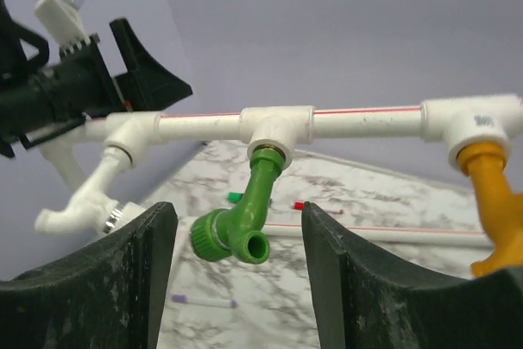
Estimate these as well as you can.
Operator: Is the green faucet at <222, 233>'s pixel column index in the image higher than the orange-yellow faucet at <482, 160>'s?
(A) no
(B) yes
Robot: A
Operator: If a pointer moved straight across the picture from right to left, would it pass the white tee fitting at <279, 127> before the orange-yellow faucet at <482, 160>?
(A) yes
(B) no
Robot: B
